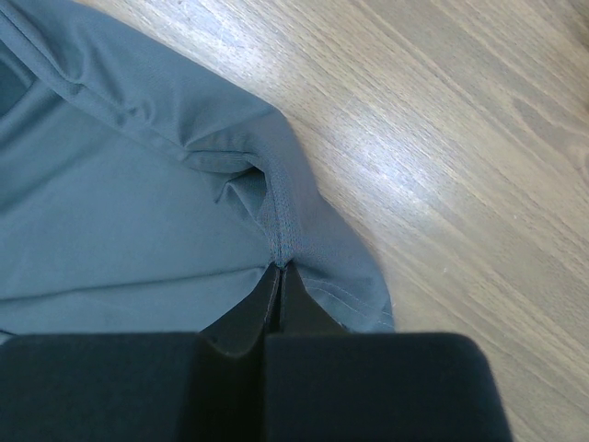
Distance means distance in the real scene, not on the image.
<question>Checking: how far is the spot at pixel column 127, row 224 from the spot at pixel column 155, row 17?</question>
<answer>Approx. 12.3 centimeters</answer>
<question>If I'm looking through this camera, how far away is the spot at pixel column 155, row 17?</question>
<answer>Approx. 20.8 centimeters</answer>
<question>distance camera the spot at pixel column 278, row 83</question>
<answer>Approx. 21.4 centimeters</answer>
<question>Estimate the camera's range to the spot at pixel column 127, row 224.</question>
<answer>Approx. 21.9 centimeters</answer>
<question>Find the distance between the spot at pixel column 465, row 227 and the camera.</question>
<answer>Approx. 22.9 centimeters</answer>
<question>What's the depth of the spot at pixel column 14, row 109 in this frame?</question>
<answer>Approx. 20.4 centimeters</answer>
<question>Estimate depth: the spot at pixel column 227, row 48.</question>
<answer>Approx. 21.1 centimeters</answer>
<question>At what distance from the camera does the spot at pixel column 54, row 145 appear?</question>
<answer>Approx. 21.1 centimeters</answer>
